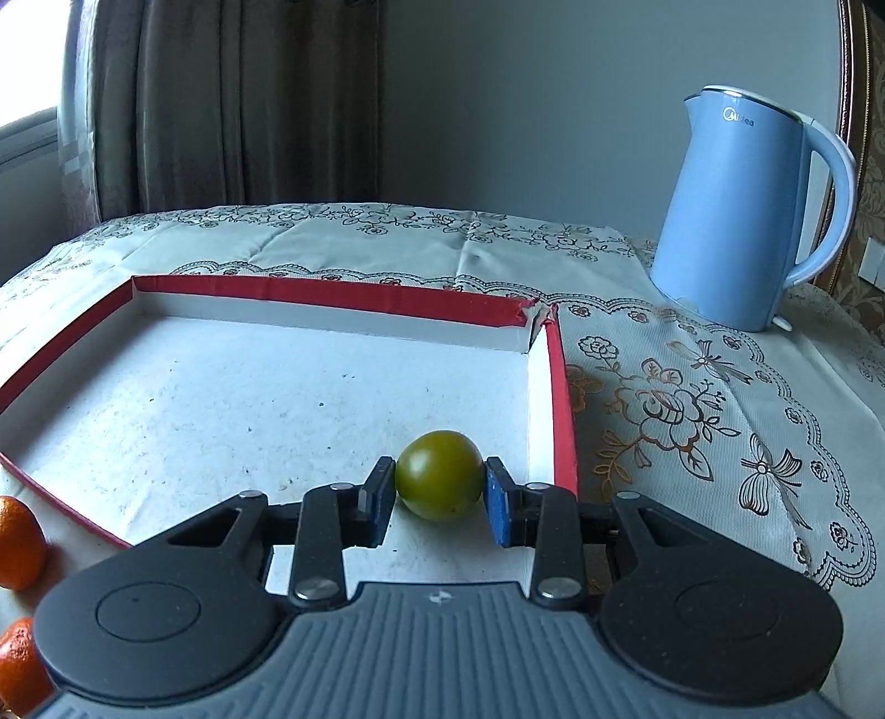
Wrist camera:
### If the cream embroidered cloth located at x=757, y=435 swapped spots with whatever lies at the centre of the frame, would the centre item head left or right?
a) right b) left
a) right

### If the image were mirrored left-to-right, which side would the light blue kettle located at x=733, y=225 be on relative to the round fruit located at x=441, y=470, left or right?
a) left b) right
a) left

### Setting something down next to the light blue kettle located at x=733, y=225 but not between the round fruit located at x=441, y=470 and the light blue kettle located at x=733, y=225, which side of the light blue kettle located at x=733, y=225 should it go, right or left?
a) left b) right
b) right

